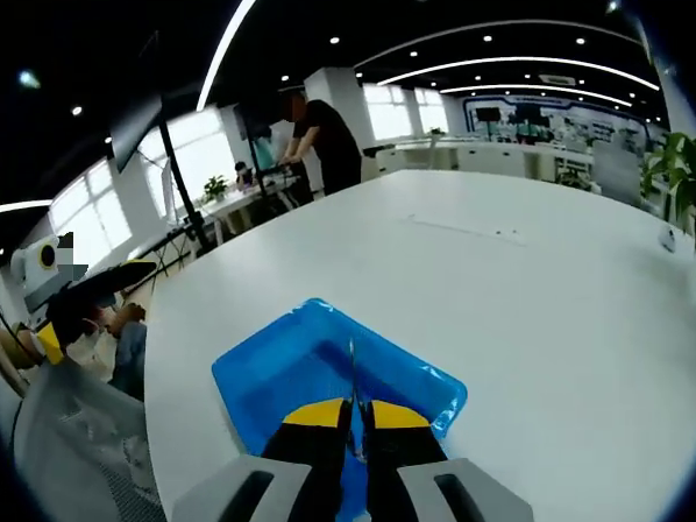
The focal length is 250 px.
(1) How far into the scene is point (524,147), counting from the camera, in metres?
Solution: 1.922
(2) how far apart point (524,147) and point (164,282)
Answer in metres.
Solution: 3.039
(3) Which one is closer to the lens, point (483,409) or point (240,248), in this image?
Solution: point (483,409)
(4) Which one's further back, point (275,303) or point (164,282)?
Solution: point (164,282)
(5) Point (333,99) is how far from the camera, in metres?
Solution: 3.233
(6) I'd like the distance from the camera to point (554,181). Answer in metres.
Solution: 2.883
